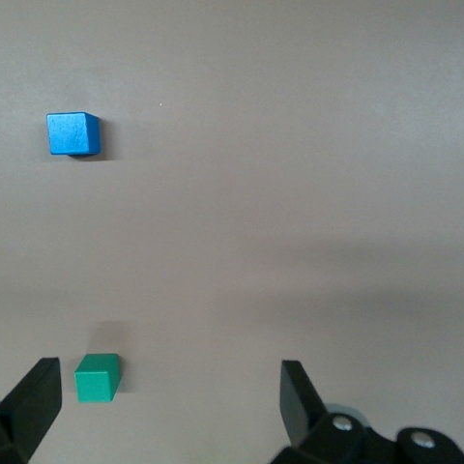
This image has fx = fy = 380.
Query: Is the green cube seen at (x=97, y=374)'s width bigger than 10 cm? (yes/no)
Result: no
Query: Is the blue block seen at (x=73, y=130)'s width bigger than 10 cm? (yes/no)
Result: no
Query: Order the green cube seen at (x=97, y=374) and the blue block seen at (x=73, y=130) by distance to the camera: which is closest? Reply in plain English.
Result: That would be the blue block.
